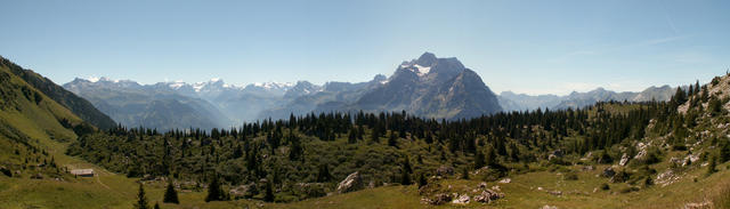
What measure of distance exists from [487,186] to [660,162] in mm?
43936

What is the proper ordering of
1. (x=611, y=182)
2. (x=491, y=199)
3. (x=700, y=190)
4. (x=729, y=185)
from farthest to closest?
1. (x=611, y=182)
2. (x=491, y=199)
3. (x=700, y=190)
4. (x=729, y=185)

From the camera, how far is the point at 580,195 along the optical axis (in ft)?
179

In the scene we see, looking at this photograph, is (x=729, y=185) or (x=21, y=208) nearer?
(x=729, y=185)

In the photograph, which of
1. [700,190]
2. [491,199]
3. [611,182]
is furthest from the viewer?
[611,182]

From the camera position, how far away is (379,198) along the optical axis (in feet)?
255

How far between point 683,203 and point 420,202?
39.0 m

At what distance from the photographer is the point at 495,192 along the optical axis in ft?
184

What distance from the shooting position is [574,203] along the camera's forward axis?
4684 cm

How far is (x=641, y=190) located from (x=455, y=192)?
2976 cm

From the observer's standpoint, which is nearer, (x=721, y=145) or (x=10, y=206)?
(x=721, y=145)

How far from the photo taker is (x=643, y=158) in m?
76.4

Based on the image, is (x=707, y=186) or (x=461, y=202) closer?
(x=707, y=186)

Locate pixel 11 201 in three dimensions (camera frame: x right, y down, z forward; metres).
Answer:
(-81.91, 22.50, 75.75)

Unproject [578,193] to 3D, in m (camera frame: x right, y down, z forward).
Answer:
(38.49, 16.01, 58.75)

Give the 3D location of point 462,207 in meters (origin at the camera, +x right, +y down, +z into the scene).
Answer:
(16.03, 16.87, 53.66)

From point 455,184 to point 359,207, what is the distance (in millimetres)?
22752

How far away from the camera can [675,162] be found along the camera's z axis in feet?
208

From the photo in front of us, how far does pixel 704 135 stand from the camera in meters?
72.7

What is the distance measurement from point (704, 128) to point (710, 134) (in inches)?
302

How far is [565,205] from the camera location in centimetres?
4647

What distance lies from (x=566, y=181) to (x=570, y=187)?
26.9ft

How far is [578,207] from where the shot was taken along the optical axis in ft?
146
